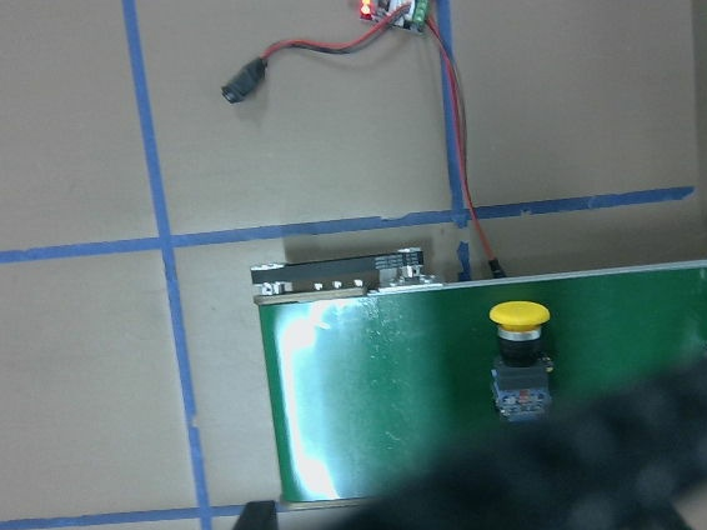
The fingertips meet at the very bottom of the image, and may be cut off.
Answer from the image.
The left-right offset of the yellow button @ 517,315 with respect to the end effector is 6.2 cm right.
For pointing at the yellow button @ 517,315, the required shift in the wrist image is up.
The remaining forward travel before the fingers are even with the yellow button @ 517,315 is 23.0 cm.
